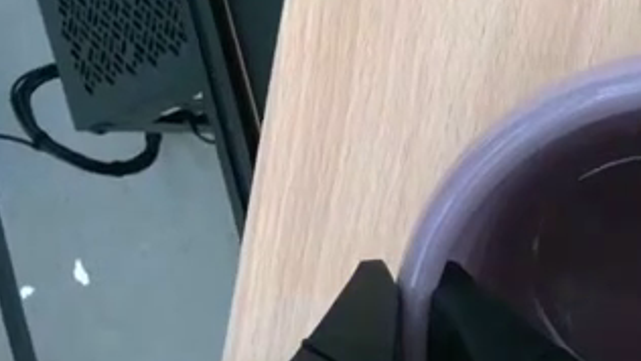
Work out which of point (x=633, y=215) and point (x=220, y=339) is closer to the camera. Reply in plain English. Point (x=633, y=215).
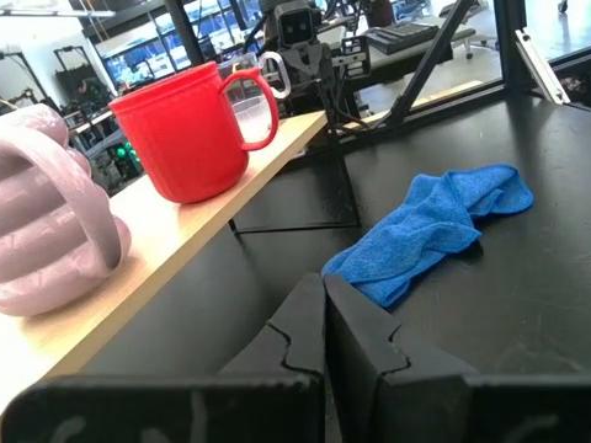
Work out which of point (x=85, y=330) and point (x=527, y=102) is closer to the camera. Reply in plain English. Point (x=85, y=330).
